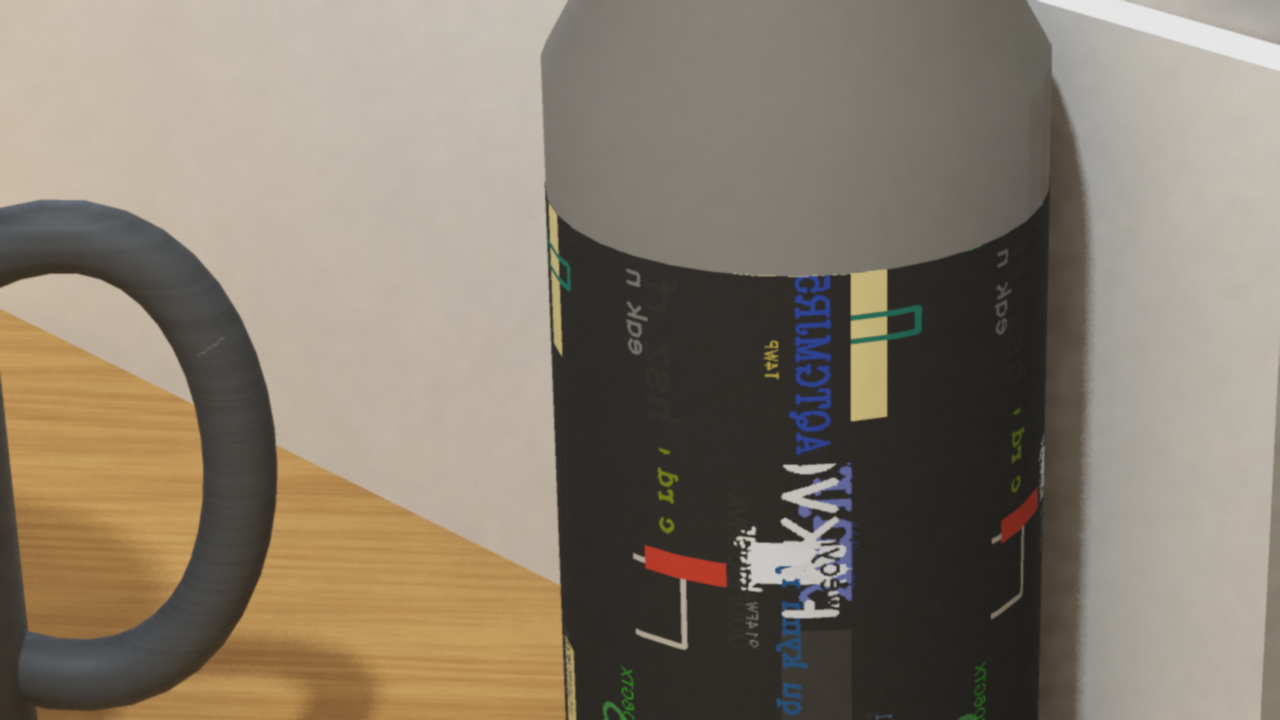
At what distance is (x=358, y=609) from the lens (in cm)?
57.2

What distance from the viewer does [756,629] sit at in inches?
17.68

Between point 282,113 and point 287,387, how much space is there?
5.1 cm

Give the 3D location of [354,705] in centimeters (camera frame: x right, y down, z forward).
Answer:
(-4.3, 5.2, 54.4)

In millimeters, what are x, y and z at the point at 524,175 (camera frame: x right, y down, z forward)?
(-18, -28, 553)

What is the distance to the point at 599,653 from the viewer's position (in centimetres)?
46.6

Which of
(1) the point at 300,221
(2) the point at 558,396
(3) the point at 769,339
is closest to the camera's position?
(3) the point at 769,339

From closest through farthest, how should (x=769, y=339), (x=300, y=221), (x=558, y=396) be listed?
1. (x=769, y=339)
2. (x=558, y=396)
3. (x=300, y=221)

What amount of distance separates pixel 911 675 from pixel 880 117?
75mm

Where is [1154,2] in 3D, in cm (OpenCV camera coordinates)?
(11.6, -8.1, 82.1)

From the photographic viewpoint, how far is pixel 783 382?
435 millimetres

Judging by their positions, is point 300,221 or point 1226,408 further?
point 300,221

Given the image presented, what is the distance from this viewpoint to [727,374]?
1.430ft

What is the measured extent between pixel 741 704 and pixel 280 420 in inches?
7.43

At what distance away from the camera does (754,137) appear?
42.3cm

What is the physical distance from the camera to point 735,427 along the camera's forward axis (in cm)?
43.9

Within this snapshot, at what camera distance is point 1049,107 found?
44.7 cm

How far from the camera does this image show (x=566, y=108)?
43.9 centimetres

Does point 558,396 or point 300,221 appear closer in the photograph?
point 558,396

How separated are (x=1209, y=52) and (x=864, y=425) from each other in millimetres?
62

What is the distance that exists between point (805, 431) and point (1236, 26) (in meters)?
0.393

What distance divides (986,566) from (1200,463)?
1.28 inches
